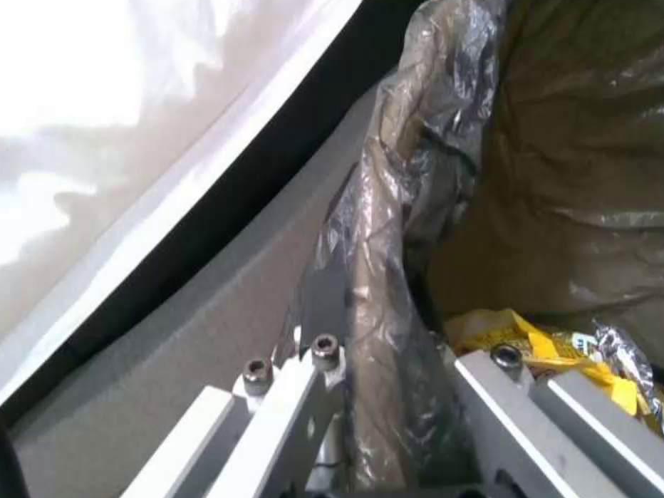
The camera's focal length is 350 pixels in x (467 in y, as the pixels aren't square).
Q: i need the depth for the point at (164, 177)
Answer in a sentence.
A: From the viewpoint of this photo, the point at (164, 177) is 32.4 cm away.
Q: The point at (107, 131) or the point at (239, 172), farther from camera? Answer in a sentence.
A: From the camera's viewpoint, the farther of the point at (107, 131) and the point at (239, 172) is the point at (239, 172).
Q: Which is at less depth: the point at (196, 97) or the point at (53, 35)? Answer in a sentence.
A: In this photo, of the point at (196, 97) and the point at (53, 35), the one closer to the camera is the point at (53, 35).
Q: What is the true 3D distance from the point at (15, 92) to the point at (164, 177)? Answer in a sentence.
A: From the point at (15, 92) to the point at (164, 177) it is 11.3 cm.
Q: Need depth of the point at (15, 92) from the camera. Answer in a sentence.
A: In camera coordinates, the point at (15, 92) has a depth of 22.9 cm.
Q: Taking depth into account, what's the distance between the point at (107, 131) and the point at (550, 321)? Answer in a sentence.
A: Between the point at (107, 131) and the point at (550, 321), the distance is 35.5 cm.
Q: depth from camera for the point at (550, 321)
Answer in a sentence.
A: The point at (550, 321) lies at roughly 25.6 cm from the camera.
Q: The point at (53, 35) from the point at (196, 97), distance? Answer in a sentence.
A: In the real scene, the point at (53, 35) and the point at (196, 97) are separated by 10.4 cm, point to point.
